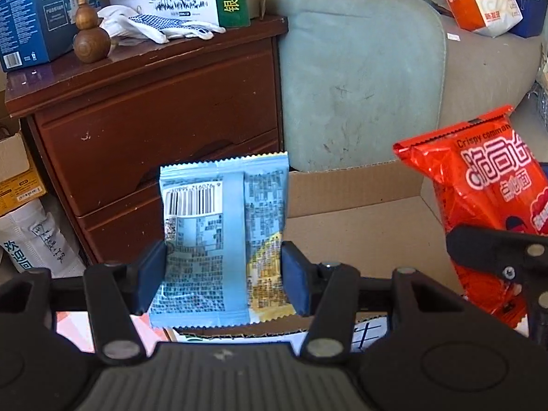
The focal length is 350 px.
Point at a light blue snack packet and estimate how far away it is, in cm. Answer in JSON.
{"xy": [223, 226], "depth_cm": 15.4}
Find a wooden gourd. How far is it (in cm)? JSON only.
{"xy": [91, 29], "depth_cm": 44.4}
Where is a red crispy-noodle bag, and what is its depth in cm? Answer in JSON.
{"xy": [496, 198], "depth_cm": 11.0}
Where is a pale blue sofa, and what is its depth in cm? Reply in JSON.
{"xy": [362, 64], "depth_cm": 48.4}
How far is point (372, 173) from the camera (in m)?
0.36
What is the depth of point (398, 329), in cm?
6.0
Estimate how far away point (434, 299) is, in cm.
7.4
